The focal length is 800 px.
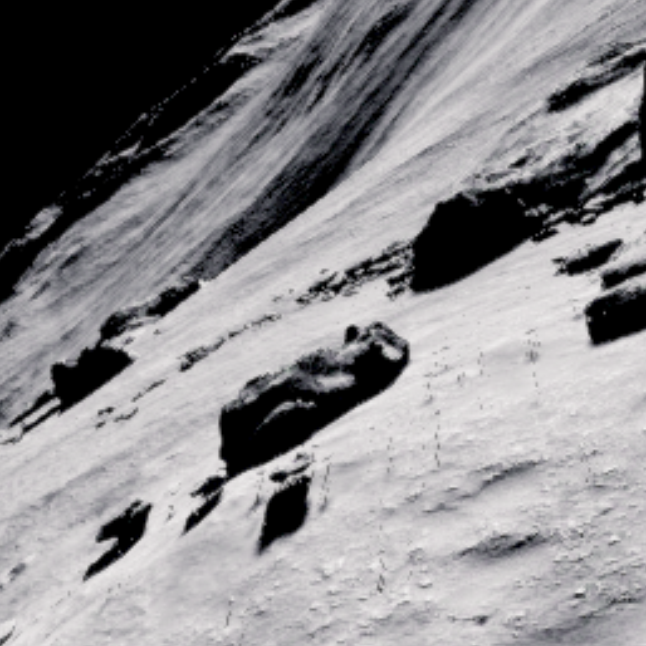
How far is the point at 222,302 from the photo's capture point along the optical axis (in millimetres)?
51666

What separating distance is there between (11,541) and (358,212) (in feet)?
110

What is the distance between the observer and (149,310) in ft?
260

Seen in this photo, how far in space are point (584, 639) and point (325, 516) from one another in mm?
3440

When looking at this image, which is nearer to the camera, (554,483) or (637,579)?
(637,579)

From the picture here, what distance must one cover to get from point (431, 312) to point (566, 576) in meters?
12.4

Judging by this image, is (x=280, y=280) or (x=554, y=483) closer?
(x=554, y=483)

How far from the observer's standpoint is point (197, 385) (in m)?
27.5

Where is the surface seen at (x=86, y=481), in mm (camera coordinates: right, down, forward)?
(-6849, 4690, 22957)

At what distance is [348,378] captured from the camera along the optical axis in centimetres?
1168

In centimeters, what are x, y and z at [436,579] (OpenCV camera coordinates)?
(82, 187, 558)

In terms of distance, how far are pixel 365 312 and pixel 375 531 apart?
16.8 m

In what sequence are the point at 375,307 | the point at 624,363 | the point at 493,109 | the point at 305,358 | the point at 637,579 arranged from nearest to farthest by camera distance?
the point at 637,579 → the point at 624,363 → the point at 305,358 → the point at 375,307 → the point at 493,109

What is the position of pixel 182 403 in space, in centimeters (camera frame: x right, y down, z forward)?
(-450, 272, 2574)

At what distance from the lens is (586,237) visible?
57.2ft

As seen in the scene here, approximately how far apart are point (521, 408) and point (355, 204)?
1872 inches

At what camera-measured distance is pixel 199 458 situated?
1549 centimetres

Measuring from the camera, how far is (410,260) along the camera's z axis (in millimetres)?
28375

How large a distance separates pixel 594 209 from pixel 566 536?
53.4 feet

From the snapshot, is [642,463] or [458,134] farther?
[458,134]

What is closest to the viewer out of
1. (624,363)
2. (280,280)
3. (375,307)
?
(624,363)

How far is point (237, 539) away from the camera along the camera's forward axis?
803 centimetres

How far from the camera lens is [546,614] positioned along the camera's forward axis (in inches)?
185
